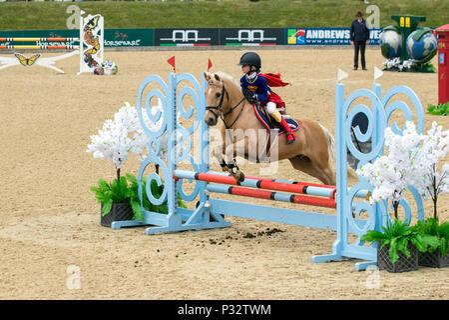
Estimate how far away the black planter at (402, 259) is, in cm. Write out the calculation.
Edge pixels: (376, 258), (418, 258)
True size ~ 35.1 cm
Apparent size = 418 - 376 = 42 px
Focal length ~ 1660 px
Distance = focal length * true size / apparent size = 1660 * 35.1 / 42 = 1387.3 cm
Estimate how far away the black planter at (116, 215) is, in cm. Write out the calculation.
Edge pixels: (100, 215), (133, 214)
True size ~ 37.3 cm
Apparent size = sqrt((133 - 100)**2 + (215 - 214)**2) = 33 px
Distance = focal length * true size / apparent size = 1660 * 37.3 / 33 = 1876.3 cm
